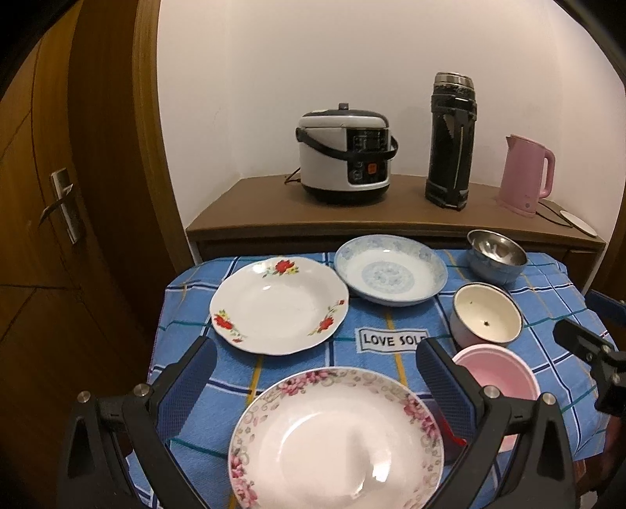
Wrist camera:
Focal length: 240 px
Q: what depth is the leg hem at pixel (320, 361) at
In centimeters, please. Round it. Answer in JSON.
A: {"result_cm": null}
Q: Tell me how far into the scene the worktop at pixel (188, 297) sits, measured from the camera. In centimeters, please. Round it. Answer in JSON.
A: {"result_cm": 32}
